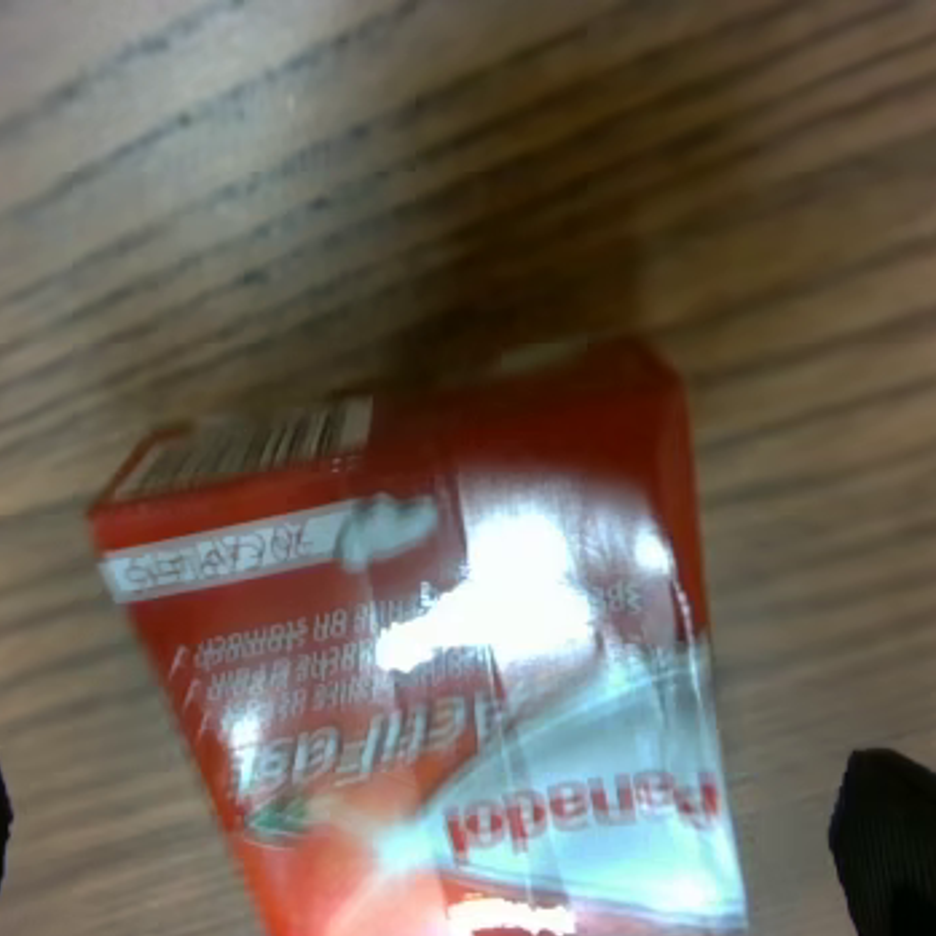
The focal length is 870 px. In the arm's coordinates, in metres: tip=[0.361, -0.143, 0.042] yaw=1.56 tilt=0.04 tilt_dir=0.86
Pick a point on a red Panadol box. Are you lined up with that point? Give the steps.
Red Panadol box: at (400, 567)
Spot straight below the gripper: (403, 709)
Gap right in the picture: about 0.000 m
Gap up in the picture: about 0.019 m
Picture right, in the arm's axes = (cos(yaw), sin(yaw)) = (cos(1.56), sin(1.56)) = (0.011, 1.000)
Picture up, in the arm's axes = (-sin(yaw), cos(yaw)) = (-1.000, 0.011)
Move = gap right * picture right + gap up * picture up = 0.000 * (0.011, 1.000) + 0.019 * (-1.000, 0.011) = (-0.019, 0.000) m
Goal = tip + move = (0.361, -0.143) + (-0.019, 0.000) = (0.342, -0.143) m
Length of the move = sqrt((-0.019)^2 + 0.000^2) = 0.019 m
Lined up (within 0.02 m)? 0.019 < 0.02, so yes
